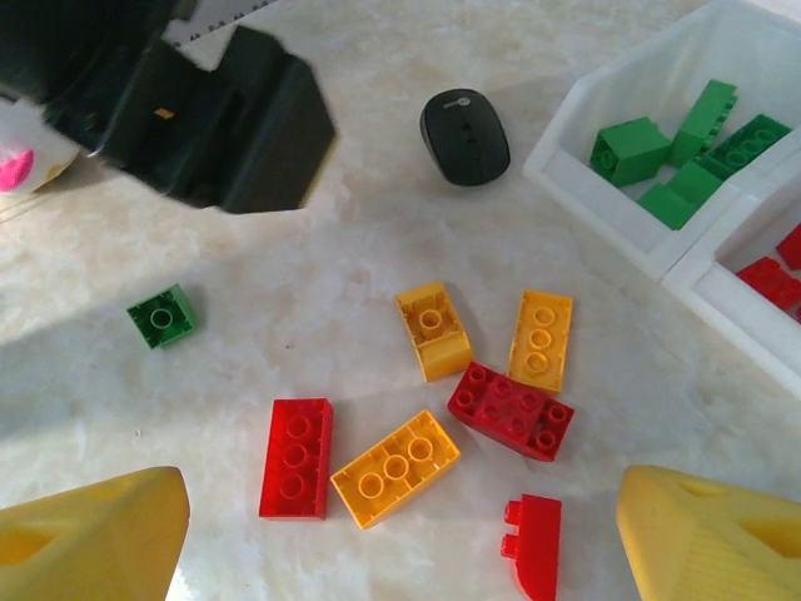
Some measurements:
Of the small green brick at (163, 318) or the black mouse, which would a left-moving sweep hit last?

the small green brick

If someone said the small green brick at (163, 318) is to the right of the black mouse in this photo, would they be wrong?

yes

